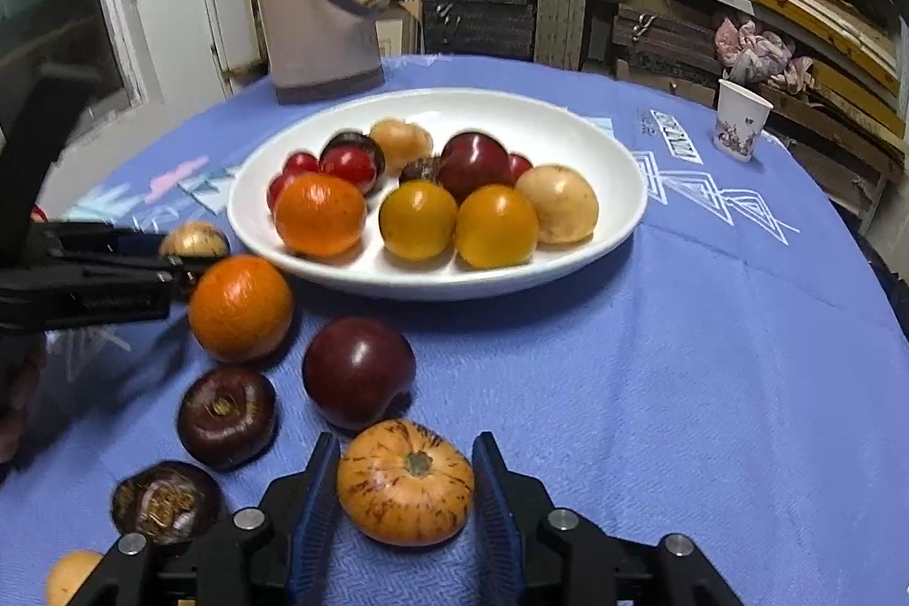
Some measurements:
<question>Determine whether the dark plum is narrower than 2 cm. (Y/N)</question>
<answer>N</answer>
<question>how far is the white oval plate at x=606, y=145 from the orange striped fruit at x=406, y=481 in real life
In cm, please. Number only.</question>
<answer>25.3</answer>
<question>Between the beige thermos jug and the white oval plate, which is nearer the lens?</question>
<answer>white oval plate</answer>
